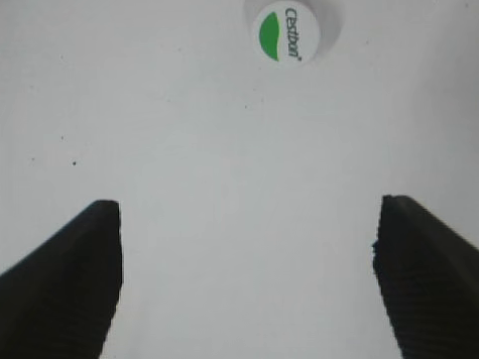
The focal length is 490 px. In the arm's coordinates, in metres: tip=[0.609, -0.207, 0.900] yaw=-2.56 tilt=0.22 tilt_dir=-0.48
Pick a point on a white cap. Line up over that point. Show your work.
White cap: pixel (285, 28)
Where the gripper would land: (272, 130)
Gap right in the picture ≈ 0.006 m
Gap up in the picture ≈ 0.047 m
Picture right, in the arm's axes = (cos(yaw), sin(yaw)) = (cos(-2.56), sin(-2.56)) = (-0.836, -0.549)
Picture up, in the arm's axes = (-sin(yaw), cos(yaw)) = (0.549, -0.836)
Move = gap right · picture right + gap up · picture up = 0.006 · (-0.836, -0.549) + 0.047 · (0.549, -0.836) = (0.021, -0.043) m
New position = tip + move = (0.609, -0.207) + (0.021, -0.043) = (0.630, -0.250) m
Distance to move = √(0.021² + (-0.043)²) = 0.048 m
Lined up before the move (within 0.02 m)? 0.048 ≥ 0.02, so no
